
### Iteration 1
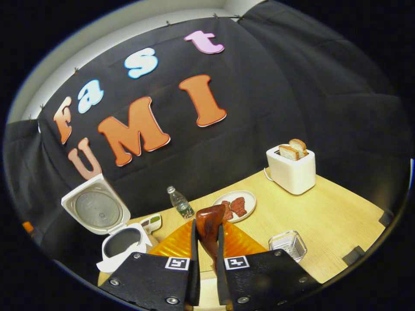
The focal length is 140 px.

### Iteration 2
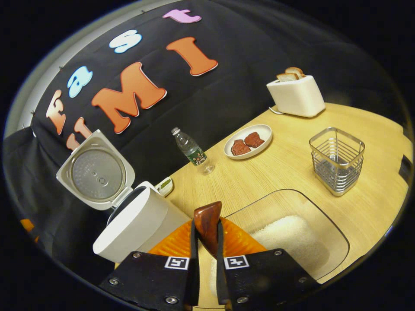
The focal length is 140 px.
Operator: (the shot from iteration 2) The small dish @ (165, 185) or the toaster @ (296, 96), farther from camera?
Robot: The small dish.
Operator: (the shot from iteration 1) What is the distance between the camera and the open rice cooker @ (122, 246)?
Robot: About 35.1 cm.

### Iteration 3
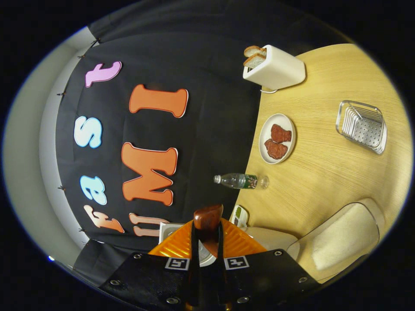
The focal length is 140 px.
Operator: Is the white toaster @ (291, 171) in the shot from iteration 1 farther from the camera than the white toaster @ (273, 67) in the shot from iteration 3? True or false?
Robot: True.

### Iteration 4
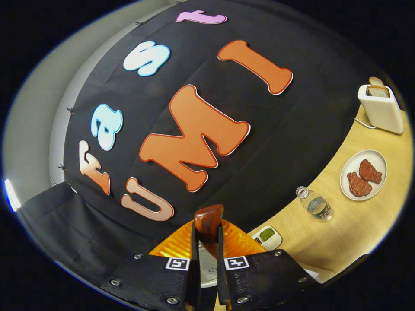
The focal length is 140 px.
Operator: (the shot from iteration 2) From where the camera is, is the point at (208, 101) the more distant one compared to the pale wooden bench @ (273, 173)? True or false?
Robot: True.
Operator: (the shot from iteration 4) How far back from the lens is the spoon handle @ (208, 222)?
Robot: About 10.4 cm.
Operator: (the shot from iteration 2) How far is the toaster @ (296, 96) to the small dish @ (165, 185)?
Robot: About 70.6 cm.
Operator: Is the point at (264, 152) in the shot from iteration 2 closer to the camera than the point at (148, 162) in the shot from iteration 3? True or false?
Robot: True.
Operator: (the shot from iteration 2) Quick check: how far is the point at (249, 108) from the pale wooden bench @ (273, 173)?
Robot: About 50.2 cm.
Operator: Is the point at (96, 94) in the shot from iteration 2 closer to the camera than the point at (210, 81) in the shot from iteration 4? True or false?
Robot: False.
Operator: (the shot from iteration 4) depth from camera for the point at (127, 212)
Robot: About 69.8 cm.
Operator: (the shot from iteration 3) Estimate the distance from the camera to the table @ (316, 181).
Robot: About 28.8 cm.
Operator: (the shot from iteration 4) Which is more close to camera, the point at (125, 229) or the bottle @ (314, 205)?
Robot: The bottle @ (314, 205).
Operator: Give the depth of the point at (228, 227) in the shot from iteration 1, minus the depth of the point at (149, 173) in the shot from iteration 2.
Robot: -68.1 cm.
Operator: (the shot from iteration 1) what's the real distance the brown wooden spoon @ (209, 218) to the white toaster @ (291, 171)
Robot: About 41.5 cm.
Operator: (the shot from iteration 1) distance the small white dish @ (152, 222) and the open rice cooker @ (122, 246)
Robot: About 28.0 cm.
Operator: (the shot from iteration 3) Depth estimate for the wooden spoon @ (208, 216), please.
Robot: About 10.5 cm.
